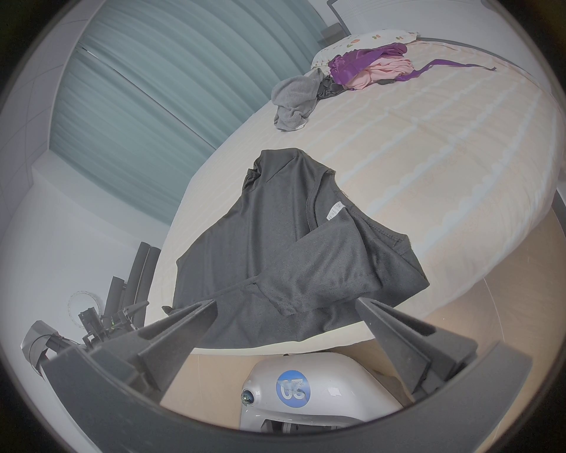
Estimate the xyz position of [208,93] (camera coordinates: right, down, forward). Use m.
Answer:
(-0.703, -1.269, 1.075)

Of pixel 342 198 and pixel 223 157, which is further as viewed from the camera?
pixel 223 157

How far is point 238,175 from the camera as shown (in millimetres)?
517

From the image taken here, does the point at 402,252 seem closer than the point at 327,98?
Yes

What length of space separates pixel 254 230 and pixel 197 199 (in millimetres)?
638

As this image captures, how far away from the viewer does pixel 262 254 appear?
26.2cm

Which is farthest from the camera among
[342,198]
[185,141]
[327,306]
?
[185,141]

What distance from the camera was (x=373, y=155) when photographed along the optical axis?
213mm

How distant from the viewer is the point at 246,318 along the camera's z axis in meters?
0.215

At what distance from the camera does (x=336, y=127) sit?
0.306 meters

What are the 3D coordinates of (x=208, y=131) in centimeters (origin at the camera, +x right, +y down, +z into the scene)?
(-78.3, -101.3, 136.3)

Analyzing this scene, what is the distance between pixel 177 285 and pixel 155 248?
212.9cm

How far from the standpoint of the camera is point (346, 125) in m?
0.289

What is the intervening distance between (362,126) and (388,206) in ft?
0.661

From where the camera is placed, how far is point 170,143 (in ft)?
4.405

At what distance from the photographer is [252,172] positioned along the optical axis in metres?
0.398

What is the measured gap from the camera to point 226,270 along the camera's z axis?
0.305 metres

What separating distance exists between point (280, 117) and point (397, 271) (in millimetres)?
493

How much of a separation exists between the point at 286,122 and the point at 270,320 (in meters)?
0.491

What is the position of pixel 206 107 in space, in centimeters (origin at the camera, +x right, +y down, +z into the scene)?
(-75.5, -117.8, 117.1)

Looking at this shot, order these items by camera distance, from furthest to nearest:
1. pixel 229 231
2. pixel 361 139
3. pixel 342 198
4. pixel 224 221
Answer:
pixel 224 221 > pixel 229 231 > pixel 361 139 > pixel 342 198

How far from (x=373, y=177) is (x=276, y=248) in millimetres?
186

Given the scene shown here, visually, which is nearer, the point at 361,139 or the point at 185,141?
the point at 361,139
